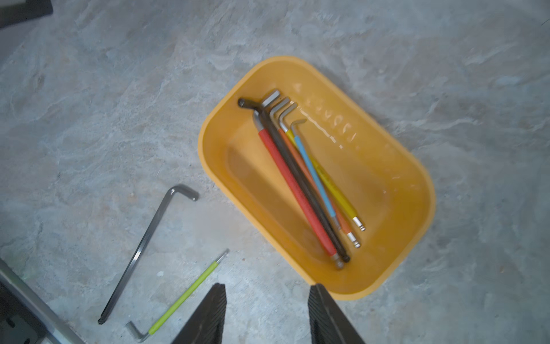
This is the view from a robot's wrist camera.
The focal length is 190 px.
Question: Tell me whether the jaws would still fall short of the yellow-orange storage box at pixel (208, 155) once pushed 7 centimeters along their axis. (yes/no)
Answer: Yes

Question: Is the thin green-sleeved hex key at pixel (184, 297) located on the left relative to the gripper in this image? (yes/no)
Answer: Yes

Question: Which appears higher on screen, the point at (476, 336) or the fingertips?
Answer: The fingertips

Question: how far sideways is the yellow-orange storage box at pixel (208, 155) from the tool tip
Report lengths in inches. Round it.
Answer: Left: 3 inches

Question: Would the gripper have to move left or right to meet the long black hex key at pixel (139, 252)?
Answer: Left

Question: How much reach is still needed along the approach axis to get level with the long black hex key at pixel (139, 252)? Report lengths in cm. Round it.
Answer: 14 centimeters

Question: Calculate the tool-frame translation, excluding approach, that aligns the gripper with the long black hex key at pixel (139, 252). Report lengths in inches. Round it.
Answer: Left: 7 inches / down: 5 inches

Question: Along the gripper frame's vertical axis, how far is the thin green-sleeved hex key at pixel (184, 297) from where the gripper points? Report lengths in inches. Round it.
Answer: Down: 6 inches

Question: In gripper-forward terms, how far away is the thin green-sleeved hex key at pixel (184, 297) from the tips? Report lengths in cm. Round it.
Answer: 10 centimeters

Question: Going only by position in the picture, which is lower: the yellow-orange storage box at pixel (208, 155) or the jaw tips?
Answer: The jaw tips

